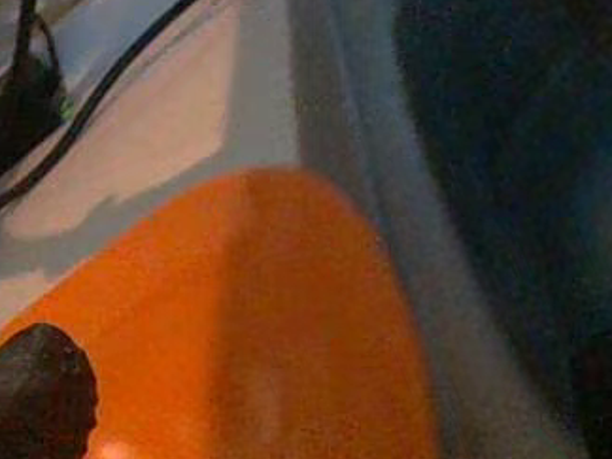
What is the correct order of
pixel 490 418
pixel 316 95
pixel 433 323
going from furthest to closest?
pixel 316 95
pixel 433 323
pixel 490 418

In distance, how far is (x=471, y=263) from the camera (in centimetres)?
16.5

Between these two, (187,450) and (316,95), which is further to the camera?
(316,95)

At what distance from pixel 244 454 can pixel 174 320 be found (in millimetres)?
54

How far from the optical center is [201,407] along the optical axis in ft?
0.54

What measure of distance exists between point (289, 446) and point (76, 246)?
0.610ft

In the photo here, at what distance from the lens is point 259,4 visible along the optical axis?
1.201 feet

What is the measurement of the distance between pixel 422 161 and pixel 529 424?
93 mm

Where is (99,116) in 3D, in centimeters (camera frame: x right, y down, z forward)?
(-10.8, -5.8, 39.8)

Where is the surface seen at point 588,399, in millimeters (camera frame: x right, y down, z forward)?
(35, 21, 93)

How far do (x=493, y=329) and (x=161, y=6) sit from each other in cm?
34.4

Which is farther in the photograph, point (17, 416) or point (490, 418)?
point (490, 418)

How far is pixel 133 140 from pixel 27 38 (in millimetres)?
93

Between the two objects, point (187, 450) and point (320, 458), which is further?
point (187, 450)

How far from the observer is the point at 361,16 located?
0.955 feet

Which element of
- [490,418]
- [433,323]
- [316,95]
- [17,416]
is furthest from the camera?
[316,95]

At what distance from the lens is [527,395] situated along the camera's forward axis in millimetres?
127

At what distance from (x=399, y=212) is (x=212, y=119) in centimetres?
13.7

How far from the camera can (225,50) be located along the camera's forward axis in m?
0.35

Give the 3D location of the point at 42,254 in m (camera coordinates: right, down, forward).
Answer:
(-0.111, 0.011, 0.315)

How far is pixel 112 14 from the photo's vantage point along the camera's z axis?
0.44 metres

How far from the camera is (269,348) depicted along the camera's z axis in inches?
6.26

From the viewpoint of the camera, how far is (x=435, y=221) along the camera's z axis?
0.586 ft
